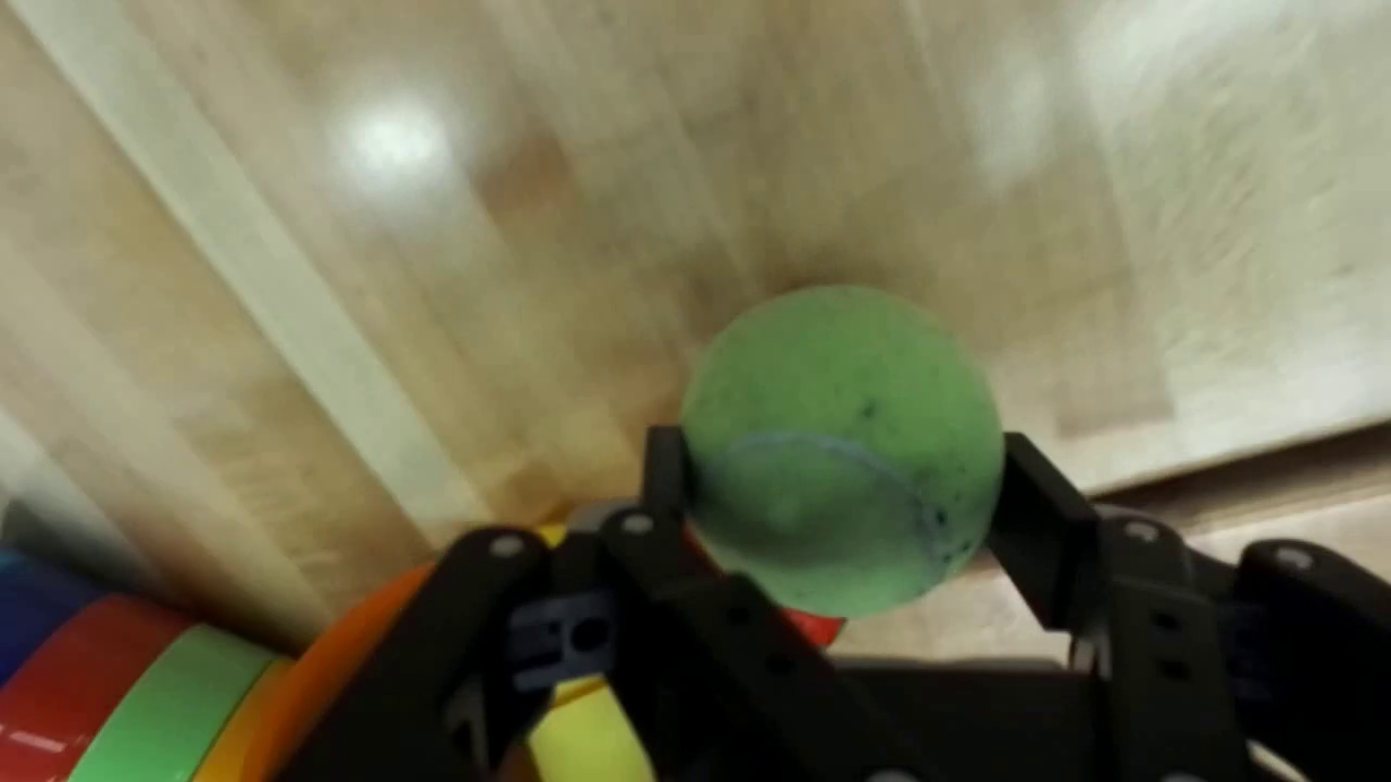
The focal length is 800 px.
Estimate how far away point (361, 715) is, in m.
0.082
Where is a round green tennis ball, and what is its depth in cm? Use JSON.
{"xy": [838, 411], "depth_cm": 13.0}
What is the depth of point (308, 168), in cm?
19.8
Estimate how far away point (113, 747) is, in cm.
22.8
